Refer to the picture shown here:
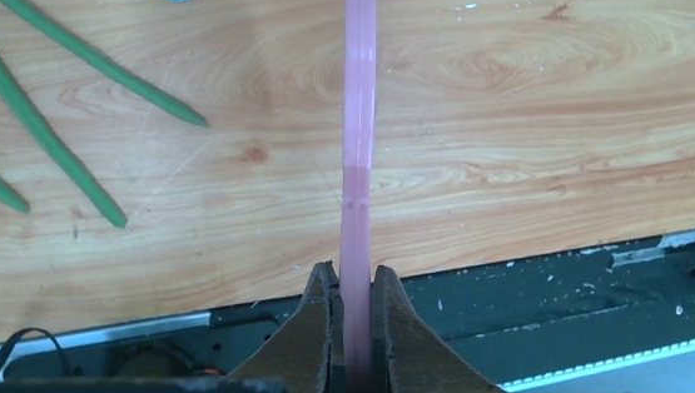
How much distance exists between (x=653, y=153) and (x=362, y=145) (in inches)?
16.26

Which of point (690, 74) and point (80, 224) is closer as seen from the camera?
point (80, 224)

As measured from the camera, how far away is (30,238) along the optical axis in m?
0.385

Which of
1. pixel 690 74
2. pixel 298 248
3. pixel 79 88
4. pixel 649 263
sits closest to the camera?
pixel 79 88

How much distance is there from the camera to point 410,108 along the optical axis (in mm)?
421

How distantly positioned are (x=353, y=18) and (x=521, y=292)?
0.375 meters

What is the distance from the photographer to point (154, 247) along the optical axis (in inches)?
15.89

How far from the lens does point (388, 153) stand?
1.395 ft

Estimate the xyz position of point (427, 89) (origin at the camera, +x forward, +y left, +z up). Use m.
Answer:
(0.420, -0.062, 0.083)

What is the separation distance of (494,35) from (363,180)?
30.3 centimetres

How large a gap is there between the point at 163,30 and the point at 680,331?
541 millimetres

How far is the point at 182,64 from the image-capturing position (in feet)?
1.247

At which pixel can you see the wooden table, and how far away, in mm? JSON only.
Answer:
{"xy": [576, 91], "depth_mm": 447}

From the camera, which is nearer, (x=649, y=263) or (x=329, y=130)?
(x=329, y=130)

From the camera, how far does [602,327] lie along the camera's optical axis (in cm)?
50.1

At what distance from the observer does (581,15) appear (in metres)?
0.433

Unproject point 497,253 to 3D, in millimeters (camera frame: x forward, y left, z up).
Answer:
(465, -131, -50)

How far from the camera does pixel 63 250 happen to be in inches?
15.39
